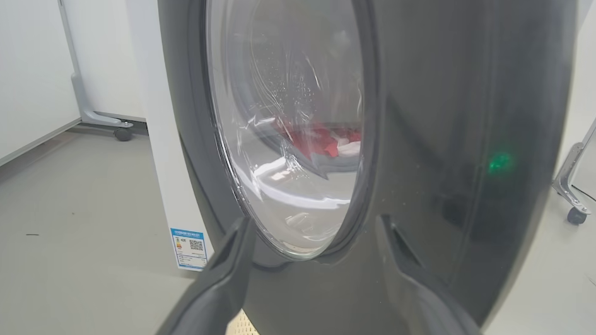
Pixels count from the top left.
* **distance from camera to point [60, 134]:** 115.7 cm.
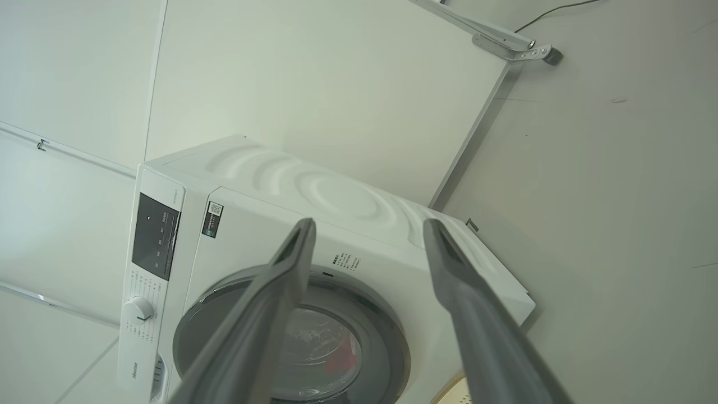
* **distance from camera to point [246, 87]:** 89.3 cm.
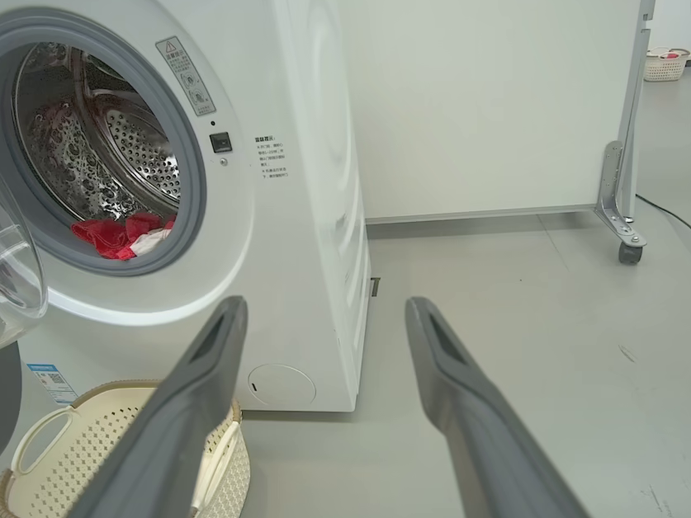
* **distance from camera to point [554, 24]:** 84.1 cm.
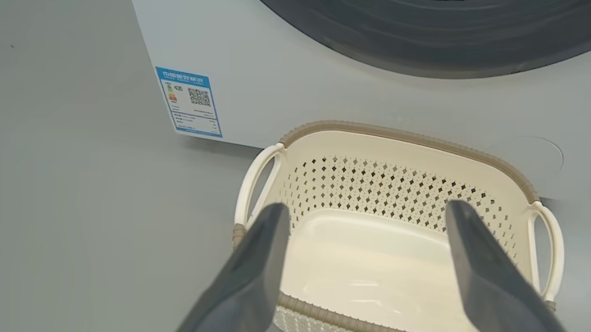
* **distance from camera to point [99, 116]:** 63.5 cm.
